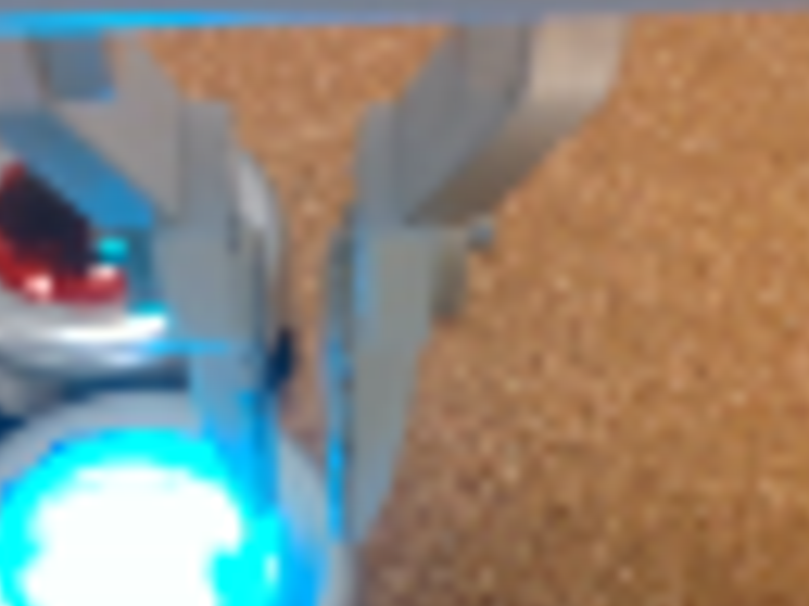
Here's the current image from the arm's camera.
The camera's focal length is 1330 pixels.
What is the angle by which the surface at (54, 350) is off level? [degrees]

About 41°.

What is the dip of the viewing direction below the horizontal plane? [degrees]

About 46°.

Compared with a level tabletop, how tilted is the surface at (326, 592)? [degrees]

About 29°.

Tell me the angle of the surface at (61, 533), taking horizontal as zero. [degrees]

About 6°.

